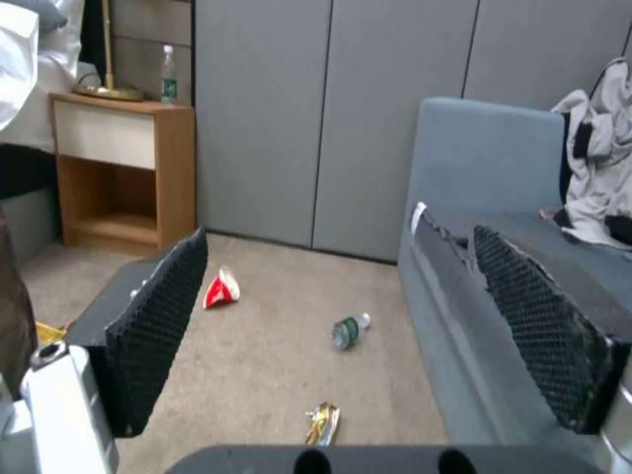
point (212, 120) distance from viewpoint (centimetres) = 139.7
camera range to point (280, 83) (centimetres) = 134.3
viewer distance to point (472, 384) (centimetres) = 60.1
far object point (613, 139) vs point (389, 408) = point (613, 139)
